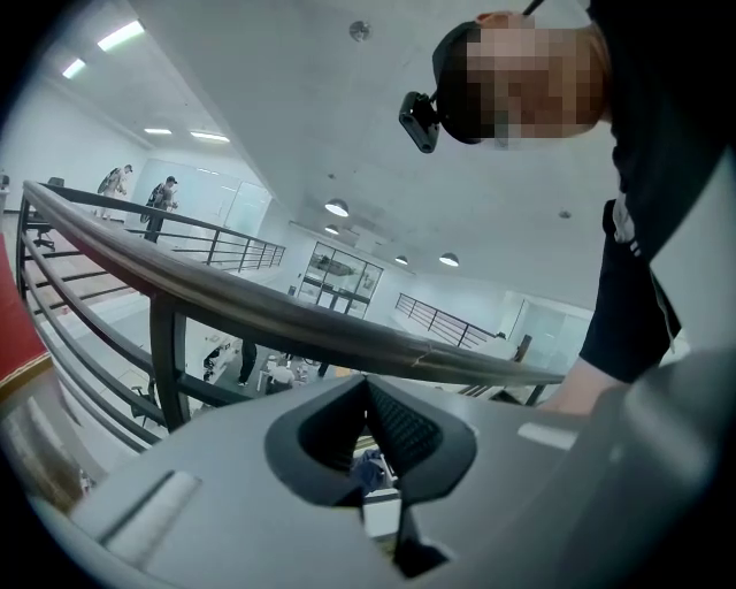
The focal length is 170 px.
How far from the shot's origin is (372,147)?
267.5 centimetres

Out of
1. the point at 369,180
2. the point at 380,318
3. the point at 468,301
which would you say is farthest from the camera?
the point at 380,318

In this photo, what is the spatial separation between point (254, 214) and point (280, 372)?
12.536 feet

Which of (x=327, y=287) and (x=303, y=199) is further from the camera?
(x=327, y=287)

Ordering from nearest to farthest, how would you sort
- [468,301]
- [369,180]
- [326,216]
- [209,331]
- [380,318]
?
[209,331], [369,180], [468,301], [326,216], [380,318]

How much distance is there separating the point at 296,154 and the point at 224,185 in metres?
2.113

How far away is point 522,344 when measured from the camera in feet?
9.219

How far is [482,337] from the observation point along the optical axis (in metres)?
4.085

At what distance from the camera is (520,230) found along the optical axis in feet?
9.606

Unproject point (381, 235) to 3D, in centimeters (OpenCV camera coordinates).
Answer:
(62.7, -242.6, 694.4)

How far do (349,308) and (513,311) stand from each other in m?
6.454

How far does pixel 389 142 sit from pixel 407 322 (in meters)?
6.137

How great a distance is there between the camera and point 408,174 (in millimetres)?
3035

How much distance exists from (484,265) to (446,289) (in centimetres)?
187.5

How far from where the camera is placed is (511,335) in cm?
437.0

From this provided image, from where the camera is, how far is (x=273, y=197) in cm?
361.7

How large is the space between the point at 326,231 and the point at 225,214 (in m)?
3.820

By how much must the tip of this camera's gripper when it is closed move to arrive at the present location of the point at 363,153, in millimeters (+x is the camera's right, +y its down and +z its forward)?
(-45, -2818, 2781)

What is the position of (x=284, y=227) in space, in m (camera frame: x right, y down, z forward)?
(-3.170, -2.624, 6.233)

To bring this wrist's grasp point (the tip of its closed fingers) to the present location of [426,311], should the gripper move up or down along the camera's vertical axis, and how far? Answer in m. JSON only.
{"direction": "down", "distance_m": 0.591}

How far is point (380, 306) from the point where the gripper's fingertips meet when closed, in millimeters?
8336

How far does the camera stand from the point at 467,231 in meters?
4.074

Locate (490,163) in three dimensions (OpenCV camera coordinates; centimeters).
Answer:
(188.3, -197.6, 194.8)

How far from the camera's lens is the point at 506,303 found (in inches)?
157.63

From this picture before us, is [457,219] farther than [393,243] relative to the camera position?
No

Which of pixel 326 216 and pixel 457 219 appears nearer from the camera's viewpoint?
pixel 457 219

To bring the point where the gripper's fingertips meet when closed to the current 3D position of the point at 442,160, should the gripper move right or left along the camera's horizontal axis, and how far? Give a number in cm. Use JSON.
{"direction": "right", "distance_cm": 126.0}
